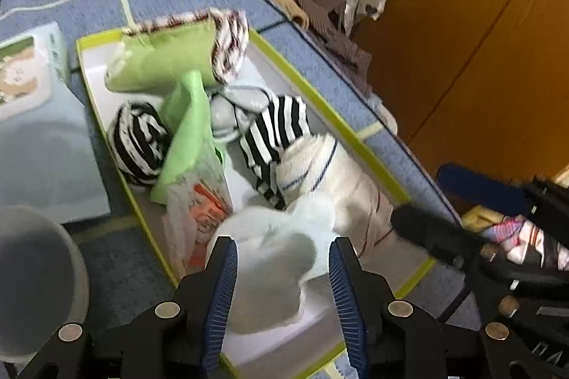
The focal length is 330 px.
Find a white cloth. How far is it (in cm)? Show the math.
Position in the image: (316, 164)
Opposite edges: (289, 146), (376, 245)
Size in the image = √((376 − 289)² + (245 − 146)²) = 132 px
True size ≈ 7.6 cm
Distance = focal length × true size ÷ size in the image = 330 × 7.6 ÷ 132 = 19.0 cm
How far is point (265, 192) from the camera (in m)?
0.207
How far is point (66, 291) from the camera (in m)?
0.105
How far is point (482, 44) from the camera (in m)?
0.731
